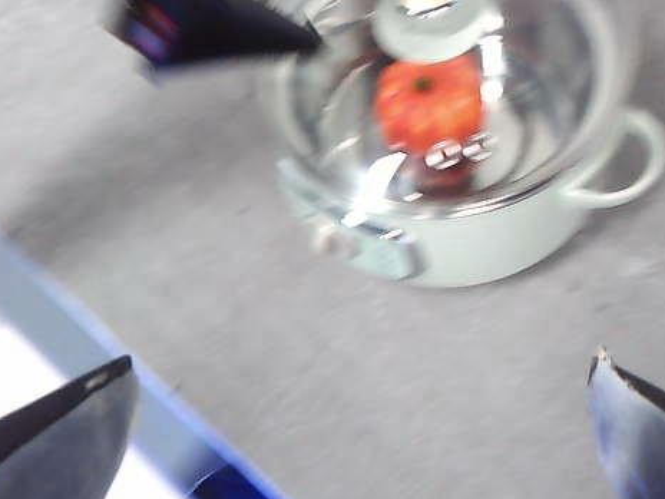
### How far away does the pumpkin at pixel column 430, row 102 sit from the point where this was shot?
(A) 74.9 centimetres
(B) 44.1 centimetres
B

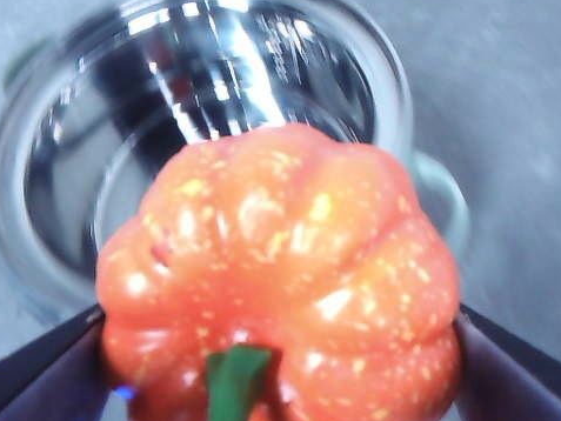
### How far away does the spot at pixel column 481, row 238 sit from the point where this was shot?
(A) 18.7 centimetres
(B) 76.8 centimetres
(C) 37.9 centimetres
C

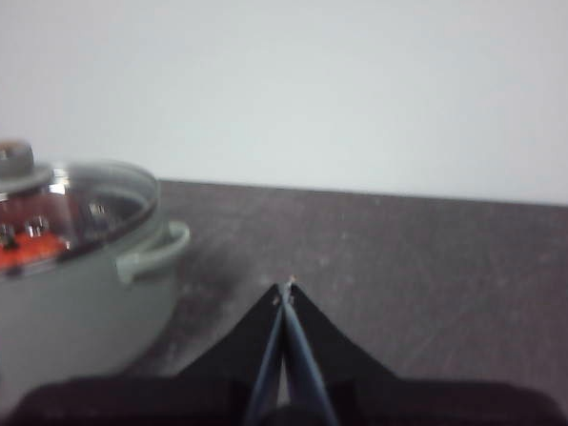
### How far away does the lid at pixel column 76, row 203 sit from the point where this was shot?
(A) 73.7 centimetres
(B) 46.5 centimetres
B

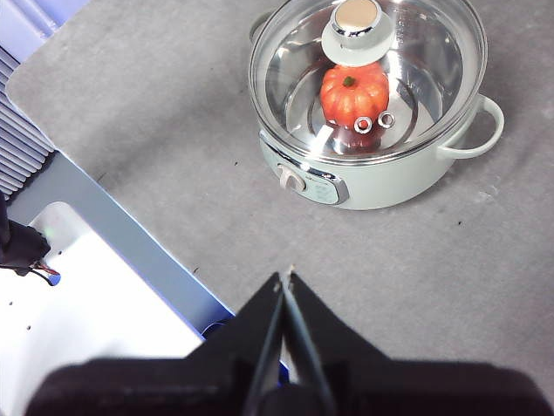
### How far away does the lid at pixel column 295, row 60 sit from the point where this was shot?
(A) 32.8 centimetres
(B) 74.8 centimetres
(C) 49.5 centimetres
C

